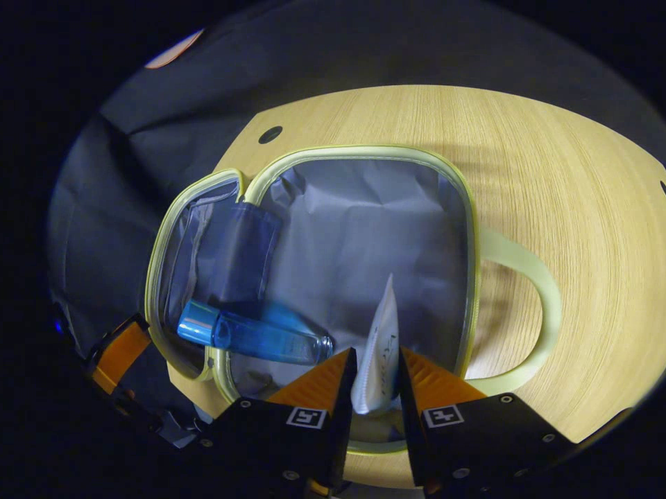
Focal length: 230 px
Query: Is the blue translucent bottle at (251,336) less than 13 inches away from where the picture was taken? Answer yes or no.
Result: Yes
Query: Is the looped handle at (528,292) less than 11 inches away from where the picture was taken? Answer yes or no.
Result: Yes
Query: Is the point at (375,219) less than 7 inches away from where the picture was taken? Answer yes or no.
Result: No
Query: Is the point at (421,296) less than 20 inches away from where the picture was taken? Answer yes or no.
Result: Yes
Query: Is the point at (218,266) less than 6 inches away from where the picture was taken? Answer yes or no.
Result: No
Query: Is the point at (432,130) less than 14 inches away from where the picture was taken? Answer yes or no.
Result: Yes
